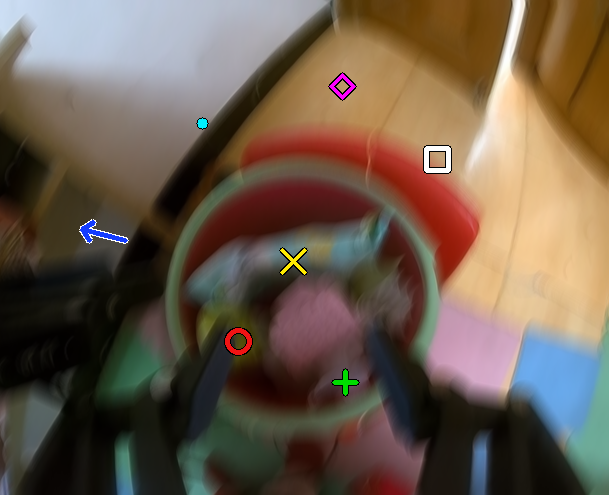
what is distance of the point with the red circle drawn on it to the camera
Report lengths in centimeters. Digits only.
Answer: 25.5
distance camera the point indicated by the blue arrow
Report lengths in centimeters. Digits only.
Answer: 57.3
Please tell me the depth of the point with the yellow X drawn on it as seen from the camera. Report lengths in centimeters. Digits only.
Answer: 24.2
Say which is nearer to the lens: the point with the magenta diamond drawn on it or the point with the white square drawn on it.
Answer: point with the white square drawn on it
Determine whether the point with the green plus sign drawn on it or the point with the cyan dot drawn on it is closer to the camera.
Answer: point with the green plus sign drawn on it
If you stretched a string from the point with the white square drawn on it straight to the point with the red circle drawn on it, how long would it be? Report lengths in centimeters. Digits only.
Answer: 79.9
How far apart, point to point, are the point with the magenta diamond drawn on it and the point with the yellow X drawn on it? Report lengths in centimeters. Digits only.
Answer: 98.8
